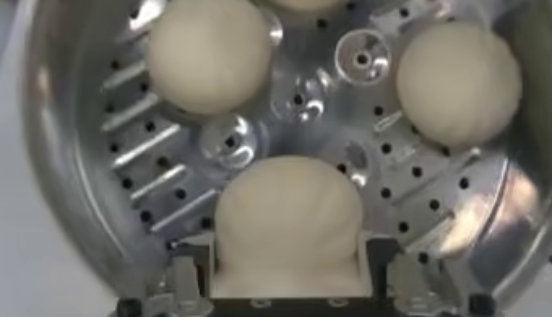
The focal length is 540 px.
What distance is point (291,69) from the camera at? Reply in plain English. From the viewpoint of this photo, point (291,69) is 13.6 in away.
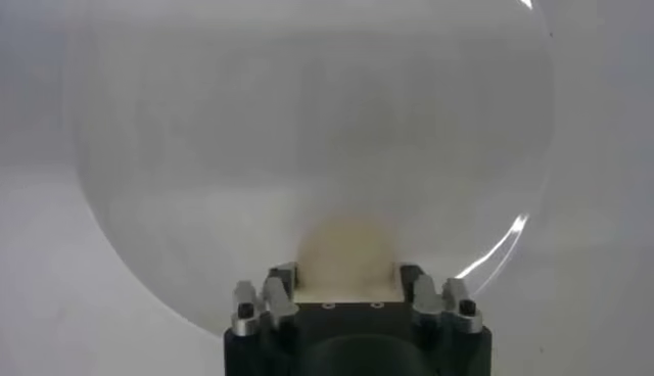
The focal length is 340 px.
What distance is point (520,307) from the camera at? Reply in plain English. From the viewpoint of this photo, point (520,307) is 10.4 in away.
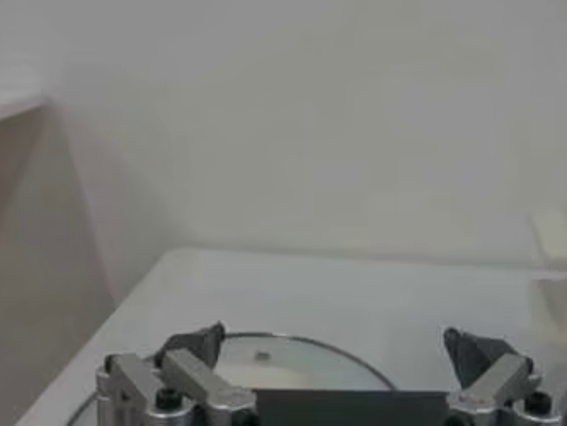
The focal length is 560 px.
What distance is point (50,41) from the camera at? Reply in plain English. From the viewpoint of this photo, point (50,41) is 28.9 in away.
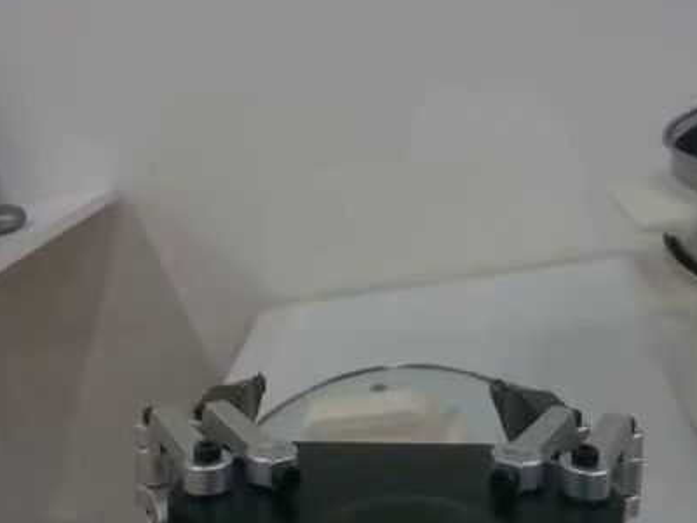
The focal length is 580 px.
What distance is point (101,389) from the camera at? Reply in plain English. From the viewpoint of this photo, point (101,389) is 36.8 in away.
